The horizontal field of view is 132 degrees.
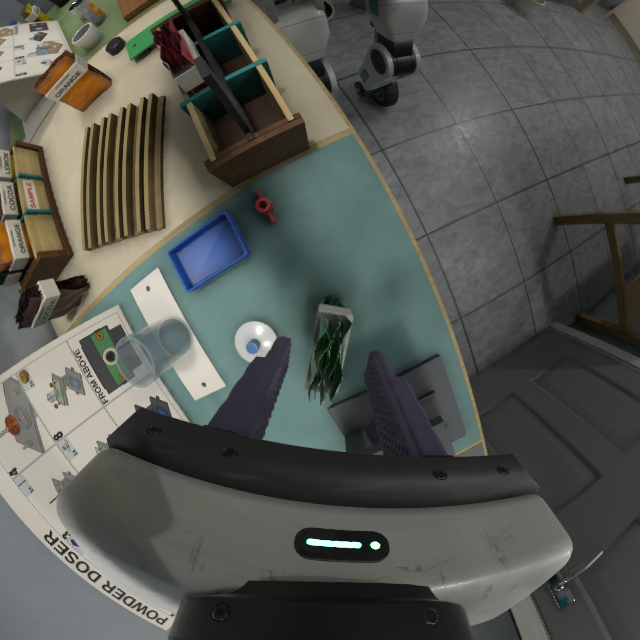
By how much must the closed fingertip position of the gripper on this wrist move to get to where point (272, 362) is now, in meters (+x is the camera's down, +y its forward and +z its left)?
(-0.005, -0.053, 0.033)

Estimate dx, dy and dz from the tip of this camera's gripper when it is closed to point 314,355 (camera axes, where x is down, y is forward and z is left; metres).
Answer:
(-0.002, 0.003, 0.011)

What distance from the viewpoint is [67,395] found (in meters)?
0.23

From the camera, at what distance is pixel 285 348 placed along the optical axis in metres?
0.18

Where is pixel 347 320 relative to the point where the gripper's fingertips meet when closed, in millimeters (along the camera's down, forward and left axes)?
(-29, 6, -15)

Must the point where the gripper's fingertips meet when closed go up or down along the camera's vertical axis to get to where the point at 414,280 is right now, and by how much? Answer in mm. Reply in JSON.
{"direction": "up", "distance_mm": 75}

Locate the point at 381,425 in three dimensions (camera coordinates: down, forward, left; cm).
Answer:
(5.5, 13.4, -3.2)

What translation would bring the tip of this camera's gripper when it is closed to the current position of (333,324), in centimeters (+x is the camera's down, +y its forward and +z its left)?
(-2.6, 1.3, -0.4)

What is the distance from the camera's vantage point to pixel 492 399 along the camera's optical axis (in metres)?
0.98

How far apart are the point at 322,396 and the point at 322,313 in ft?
0.23

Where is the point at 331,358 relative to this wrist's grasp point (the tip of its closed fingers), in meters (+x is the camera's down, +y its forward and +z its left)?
(0.003, 0.026, -0.003)

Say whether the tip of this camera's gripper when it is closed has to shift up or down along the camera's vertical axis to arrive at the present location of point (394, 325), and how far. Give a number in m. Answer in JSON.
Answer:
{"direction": "up", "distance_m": 0.023}

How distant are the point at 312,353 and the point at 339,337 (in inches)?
1.45

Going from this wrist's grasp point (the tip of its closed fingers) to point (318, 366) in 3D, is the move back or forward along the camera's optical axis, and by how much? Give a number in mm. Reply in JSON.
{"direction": "forward", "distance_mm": 21}

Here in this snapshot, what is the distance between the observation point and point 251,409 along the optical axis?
0.10 m

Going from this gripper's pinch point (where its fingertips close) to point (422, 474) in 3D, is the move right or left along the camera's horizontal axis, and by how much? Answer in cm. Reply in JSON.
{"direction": "right", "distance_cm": 2.2}

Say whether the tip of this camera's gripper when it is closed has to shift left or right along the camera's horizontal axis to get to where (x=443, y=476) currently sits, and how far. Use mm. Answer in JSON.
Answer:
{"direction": "right", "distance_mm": 28}

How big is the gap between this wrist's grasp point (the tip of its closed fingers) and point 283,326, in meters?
0.13

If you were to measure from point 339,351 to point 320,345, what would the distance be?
2.8 cm

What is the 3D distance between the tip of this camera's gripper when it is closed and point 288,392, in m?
0.16
